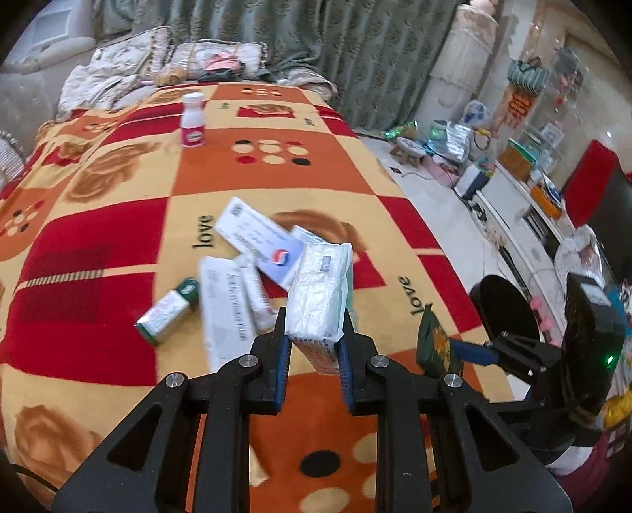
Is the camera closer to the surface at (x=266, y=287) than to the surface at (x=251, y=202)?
yes
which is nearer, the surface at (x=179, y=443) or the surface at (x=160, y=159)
surface at (x=179, y=443)
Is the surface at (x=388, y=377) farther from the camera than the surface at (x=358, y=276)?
no
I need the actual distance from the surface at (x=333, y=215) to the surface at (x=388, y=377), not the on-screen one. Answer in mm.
293
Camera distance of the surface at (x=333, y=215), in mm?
346
